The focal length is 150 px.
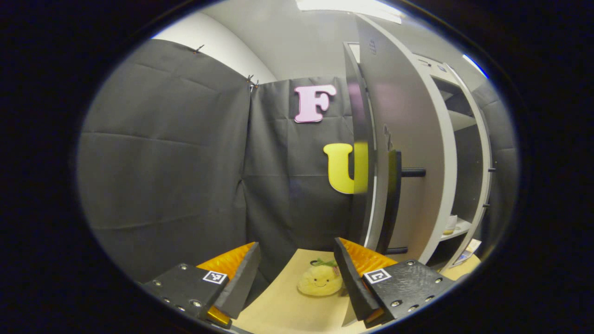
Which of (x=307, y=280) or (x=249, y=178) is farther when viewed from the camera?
(x=249, y=178)

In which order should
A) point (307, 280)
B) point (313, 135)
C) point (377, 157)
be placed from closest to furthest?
point (377, 157) < point (307, 280) < point (313, 135)

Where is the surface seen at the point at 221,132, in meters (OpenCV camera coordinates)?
(-0.470, -0.263, 0.818)

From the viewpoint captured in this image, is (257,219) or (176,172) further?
(257,219)

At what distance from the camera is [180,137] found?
1.801 ft

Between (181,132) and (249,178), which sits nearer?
(181,132)

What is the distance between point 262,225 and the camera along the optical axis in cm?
95.2

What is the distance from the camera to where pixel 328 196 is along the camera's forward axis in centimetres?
91.0

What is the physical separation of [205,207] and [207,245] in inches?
10.17

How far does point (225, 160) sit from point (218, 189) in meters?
0.209

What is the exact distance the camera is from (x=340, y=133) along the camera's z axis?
93.2cm

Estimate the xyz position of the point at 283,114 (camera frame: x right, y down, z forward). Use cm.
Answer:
(-9.9, -45.6, 102.0)

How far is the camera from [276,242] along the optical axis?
3.095ft

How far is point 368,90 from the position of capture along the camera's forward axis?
32.8 centimetres

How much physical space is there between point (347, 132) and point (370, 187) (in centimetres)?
69.2

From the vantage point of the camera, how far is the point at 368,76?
0.299m

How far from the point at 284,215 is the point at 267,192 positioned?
210 millimetres

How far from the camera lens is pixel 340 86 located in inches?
36.91

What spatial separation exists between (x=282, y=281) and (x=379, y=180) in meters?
0.749

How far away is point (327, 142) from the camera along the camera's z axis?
945mm

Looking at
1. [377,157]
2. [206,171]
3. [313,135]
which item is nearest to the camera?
[377,157]

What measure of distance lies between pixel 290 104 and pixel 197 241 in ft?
3.904

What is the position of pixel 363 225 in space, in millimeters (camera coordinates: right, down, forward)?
(178, 170, 342)
